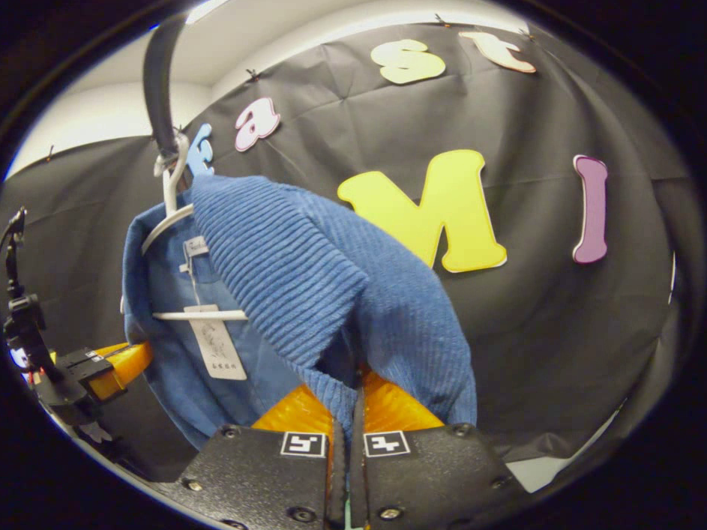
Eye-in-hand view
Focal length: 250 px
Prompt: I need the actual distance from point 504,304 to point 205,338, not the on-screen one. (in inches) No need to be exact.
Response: ~22 inches.

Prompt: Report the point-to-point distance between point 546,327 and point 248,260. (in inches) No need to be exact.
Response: ~26 inches.

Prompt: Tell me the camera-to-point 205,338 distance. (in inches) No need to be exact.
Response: ~7 inches.

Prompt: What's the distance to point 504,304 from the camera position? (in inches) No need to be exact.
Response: ~18 inches.

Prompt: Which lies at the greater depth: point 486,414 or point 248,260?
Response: Point 486,414.

